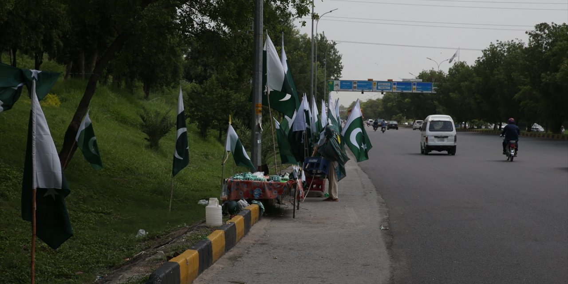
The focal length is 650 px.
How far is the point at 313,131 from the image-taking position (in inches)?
637

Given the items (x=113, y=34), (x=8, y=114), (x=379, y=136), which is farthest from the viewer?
(x=379, y=136)

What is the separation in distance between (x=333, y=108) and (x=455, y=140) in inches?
418

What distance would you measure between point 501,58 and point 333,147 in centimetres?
7048

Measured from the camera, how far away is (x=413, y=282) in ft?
19.8

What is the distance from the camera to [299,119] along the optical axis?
44.7 feet

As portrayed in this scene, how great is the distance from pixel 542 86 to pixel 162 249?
51.7 metres

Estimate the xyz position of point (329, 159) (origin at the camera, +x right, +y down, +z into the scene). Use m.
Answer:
(0.91, 0.36, 13.02)

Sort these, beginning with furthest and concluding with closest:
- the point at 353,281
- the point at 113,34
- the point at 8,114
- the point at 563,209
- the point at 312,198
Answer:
1. the point at 113,34
2. the point at 8,114
3. the point at 312,198
4. the point at 563,209
5. the point at 353,281

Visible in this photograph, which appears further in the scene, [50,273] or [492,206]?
[492,206]

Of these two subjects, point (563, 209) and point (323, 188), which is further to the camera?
point (323, 188)

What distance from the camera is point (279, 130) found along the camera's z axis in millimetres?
13922

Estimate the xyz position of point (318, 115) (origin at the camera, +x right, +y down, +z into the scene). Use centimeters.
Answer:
(106, -81, 1997)

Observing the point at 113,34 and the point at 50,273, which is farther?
the point at 113,34

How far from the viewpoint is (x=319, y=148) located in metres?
13.1

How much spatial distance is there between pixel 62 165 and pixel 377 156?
56.0 feet

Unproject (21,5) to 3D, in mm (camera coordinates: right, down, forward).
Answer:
(-5926, -3081, 14781)

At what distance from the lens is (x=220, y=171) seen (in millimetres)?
20547

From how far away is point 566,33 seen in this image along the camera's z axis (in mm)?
50375

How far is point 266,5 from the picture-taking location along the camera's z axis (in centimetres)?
1532

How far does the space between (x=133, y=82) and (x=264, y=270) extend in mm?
40318

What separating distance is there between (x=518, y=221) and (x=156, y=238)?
5.29 meters

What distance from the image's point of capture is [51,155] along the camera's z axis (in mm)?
5059
